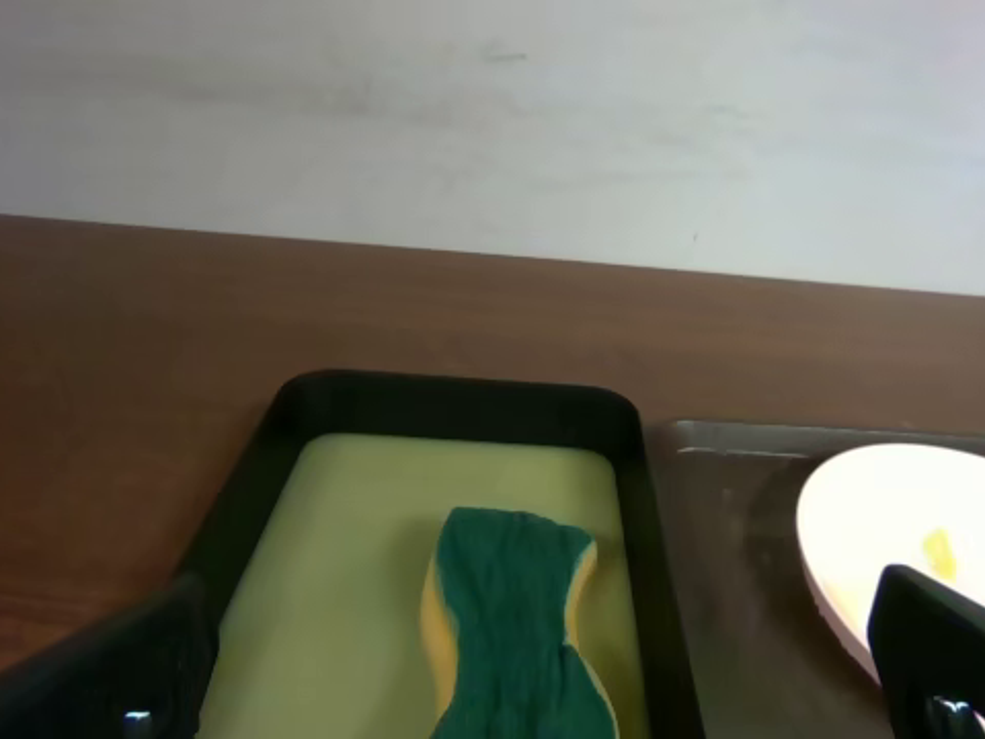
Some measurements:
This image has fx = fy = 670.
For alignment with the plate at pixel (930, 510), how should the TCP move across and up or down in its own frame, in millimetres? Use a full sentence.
To line the gripper up with the plate at pixel (930, 510) in its own frame, it should move 211 millimetres right and 158 millimetres down.
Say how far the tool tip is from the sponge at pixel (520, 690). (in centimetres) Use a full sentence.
From the fingertips, the distance to the sponge at pixel (520, 690) comes to 14.9 centimetres.
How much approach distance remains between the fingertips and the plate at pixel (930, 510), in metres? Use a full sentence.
For the fingertips to be even with the plate at pixel (930, 510), the arm must advance 0.225 metres.
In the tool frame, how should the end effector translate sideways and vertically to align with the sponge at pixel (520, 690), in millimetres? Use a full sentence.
To line the gripper up with the sponge at pixel (520, 690) in its own frame, it should move 9 millimetres left and 124 millimetres down.
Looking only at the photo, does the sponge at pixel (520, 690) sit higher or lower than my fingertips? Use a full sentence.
The sponge at pixel (520, 690) is lower in the photo.
